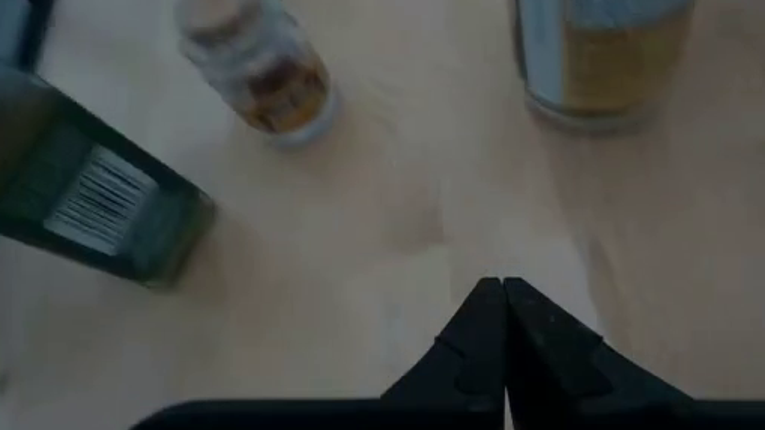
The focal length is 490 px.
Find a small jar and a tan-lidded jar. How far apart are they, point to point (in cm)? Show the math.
Small jar: at (257, 63), depth ≈ 17.2 cm
Tan-lidded jar: at (280, 81), depth ≈ 18.3 cm
Difference in the image plane ≈ 0.6 cm
Depth difference = 18.3 − 17.2 = 1.1 cm
Straight-line distance = √(difference in the image plane² + depth difference²) = √(0.6² + 1.1²) = 1.3 cm
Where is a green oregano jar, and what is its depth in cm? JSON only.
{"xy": [84, 184], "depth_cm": 14.8}
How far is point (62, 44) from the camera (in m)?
0.278
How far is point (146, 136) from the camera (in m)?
0.231
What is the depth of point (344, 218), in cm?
18.9
